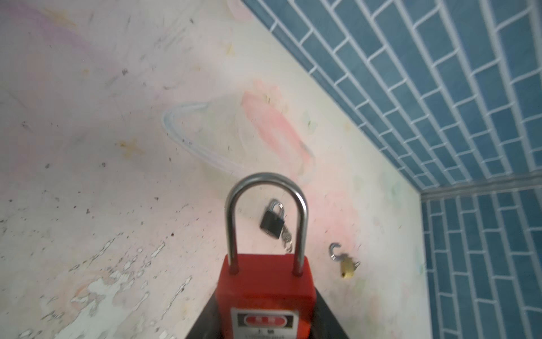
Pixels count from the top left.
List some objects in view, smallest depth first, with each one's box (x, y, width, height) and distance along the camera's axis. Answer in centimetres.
1. black padlock: [260, 199, 25, 40]; 27.9 cm
2. brass padlock: [329, 243, 31, 36]; 36.3 cm

